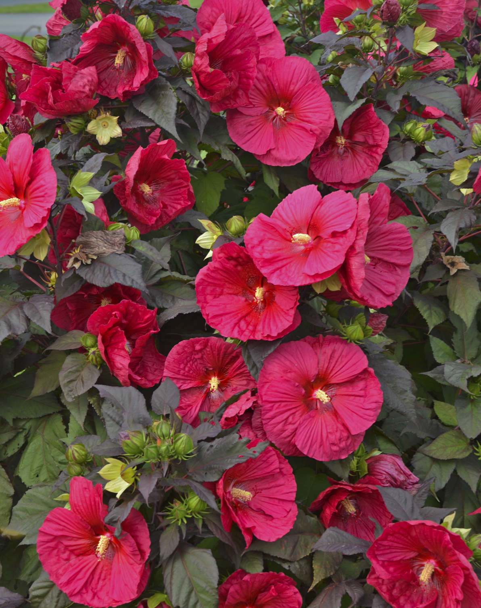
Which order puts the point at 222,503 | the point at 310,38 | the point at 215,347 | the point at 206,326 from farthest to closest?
the point at 310,38 → the point at 206,326 → the point at 215,347 → the point at 222,503

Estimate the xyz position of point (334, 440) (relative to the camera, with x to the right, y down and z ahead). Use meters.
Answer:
(0.17, 0.25, 1.04)

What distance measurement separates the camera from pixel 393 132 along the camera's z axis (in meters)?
1.51

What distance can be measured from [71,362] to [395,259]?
67cm

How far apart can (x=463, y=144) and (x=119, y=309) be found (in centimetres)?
88

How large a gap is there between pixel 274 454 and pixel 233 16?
1.05 m

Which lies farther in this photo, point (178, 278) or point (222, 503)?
point (178, 278)

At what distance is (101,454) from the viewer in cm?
96

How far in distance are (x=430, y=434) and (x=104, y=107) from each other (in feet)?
3.49

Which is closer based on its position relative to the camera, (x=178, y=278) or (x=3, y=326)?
(x=3, y=326)

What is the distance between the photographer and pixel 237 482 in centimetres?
106

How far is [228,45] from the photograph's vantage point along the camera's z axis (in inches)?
50.9

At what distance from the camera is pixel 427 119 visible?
5.38ft

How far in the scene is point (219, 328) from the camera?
1060 mm

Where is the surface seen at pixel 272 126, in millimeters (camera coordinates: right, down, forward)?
(76, -423, 1379)

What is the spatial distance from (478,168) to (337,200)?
46 cm

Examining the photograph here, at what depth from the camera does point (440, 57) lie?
4.96 ft

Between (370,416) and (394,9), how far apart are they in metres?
0.90

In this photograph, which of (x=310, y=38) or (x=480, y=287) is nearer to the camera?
(x=480, y=287)

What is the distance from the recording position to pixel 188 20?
1.37 meters

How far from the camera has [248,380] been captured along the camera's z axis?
1.18 metres

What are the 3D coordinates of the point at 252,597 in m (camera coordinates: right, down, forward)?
(0.02, 0.51, 1.01)

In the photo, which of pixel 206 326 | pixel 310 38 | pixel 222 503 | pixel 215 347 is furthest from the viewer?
pixel 310 38
